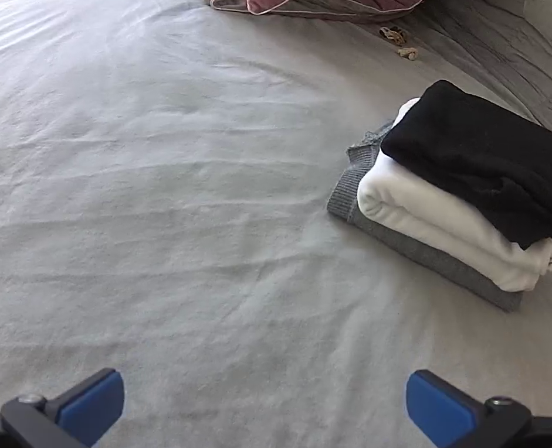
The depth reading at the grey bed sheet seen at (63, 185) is fourteen inches.
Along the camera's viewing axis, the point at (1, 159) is fifteen inches out.
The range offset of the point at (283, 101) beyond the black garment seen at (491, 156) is eight inches.
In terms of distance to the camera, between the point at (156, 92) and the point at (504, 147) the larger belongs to the point at (156, 92).
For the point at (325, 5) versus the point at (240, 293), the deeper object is the point at (325, 5).
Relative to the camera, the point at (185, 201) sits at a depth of fifteen inches.
